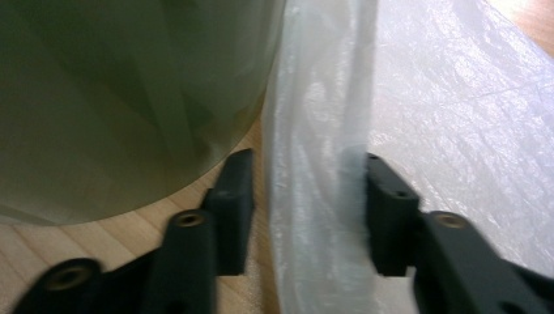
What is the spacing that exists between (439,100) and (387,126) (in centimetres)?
5.0

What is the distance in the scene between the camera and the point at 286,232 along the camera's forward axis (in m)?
0.086

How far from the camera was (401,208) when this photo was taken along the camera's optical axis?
7.1cm

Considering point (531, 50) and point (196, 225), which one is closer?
point (196, 225)

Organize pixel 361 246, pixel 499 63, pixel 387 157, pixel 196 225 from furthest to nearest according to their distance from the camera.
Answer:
1. pixel 499 63
2. pixel 387 157
3. pixel 361 246
4. pixel 196 225

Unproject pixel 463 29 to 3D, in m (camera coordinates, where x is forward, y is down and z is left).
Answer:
(0.173, -0.078, -0.115)

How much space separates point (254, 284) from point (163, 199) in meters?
0.046

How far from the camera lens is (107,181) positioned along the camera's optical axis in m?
0.086

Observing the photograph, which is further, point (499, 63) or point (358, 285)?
point (499, 63)

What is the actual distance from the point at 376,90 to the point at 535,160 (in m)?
0.081

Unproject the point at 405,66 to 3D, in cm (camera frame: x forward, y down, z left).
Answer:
(15.3, -4.9, -7.0)

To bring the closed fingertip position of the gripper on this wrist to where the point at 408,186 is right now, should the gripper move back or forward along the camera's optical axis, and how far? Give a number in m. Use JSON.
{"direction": "back", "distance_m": 0.036}

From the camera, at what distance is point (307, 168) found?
0.319 feet

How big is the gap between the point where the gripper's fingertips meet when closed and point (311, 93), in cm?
3.6

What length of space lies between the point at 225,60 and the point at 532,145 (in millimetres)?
150

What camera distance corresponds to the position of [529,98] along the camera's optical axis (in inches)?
5.98

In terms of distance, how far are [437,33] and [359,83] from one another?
0.080 metres

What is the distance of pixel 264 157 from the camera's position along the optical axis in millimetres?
99

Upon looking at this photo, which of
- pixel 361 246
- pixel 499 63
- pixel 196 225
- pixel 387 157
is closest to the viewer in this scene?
pixel 196 225

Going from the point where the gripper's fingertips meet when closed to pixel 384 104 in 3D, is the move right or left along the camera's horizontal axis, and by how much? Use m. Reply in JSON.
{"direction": "right", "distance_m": 0.040}

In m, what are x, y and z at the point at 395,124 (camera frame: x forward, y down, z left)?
(0.119, -0.013, -0.050)

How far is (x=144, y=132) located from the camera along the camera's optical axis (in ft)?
0.258

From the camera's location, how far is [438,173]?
0.122m

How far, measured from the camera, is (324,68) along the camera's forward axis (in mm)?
133

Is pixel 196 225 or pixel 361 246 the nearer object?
pixel 196 225

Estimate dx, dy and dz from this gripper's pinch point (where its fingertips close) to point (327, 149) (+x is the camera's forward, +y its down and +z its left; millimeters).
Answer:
(-11, -9, -9)

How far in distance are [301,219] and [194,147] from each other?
0.043 meters
